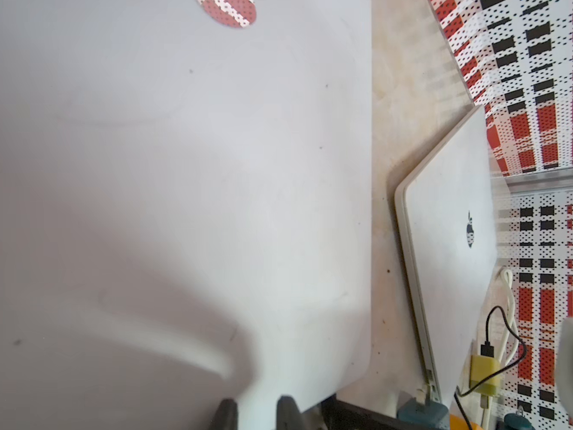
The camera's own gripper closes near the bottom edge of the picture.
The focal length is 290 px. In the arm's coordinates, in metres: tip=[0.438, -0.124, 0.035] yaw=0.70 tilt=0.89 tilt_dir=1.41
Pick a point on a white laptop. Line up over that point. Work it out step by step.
White laptop: pixel (443, 195)
Spot straight below the gripper: (238, 405)
Error right in the picture ≈ 0.230 m
Error up in the picture ≈ 0.106 m
Picture right, in the arm's axes = (cos(yaw), sin(yaw)) = (cos(0.70), sin(0.70)) = (0.765, 0.644)
Picture up, in the arm's axes = (-sin(yaw), cos(yaw)) = (-0.644, 0.765)
Move = error right × picture right + error up × picture up = 0.230 × (0.765, 0.644) + 0.106 × (-0.644, 0.765) = (0.108, 0.229) m
Goal = tip + move = (0.438, -0.124) + (0.108, 0.229) = (0.546, 0.105) m
Distance to move = √(0.108² + 0.229²) = 0.253 m
Lined up before moving (within 0.02 m)? 0.253 ≥ 0.02, so no
